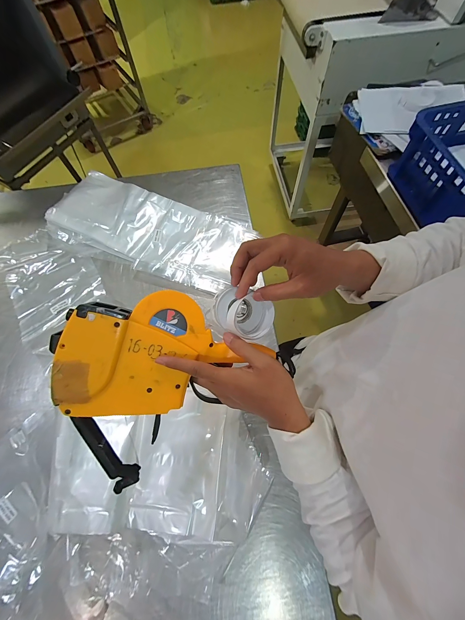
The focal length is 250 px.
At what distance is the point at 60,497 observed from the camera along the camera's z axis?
1.371ft

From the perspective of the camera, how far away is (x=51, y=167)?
6.113 feet

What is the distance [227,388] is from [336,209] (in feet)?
3.37

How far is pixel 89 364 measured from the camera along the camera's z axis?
271mm

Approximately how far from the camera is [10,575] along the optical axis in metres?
0.38

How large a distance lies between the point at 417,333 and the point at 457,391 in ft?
0.24

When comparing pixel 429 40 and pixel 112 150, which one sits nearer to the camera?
pixel 429 40

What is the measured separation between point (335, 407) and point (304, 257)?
196 millimetres

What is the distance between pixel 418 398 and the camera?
0.21 metres

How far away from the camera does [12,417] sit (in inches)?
20.05

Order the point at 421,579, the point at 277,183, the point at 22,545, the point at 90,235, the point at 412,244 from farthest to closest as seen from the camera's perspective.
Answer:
the point at 277,183
the point at 90,235
the point at 22,545
the point at 412,244
the point at 421,579

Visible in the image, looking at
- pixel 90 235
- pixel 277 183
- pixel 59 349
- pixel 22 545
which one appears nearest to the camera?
pixel 59 349

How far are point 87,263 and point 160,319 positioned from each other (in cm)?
46.7

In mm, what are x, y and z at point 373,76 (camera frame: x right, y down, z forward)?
(543, -895, 947)

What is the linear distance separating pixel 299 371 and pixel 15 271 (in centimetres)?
74.2

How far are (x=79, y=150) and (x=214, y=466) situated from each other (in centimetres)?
255.3

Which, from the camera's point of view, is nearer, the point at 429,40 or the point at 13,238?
the point at 13,238

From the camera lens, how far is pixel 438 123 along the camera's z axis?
1.930 feet

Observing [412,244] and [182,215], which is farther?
[182,215]

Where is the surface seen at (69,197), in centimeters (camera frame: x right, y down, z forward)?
(-47.6, -32.9, 72.1)

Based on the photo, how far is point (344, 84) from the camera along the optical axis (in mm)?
962

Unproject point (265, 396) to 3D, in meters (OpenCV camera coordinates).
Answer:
(0.037, 0.099, 0.281)

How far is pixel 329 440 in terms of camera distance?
0.29 m
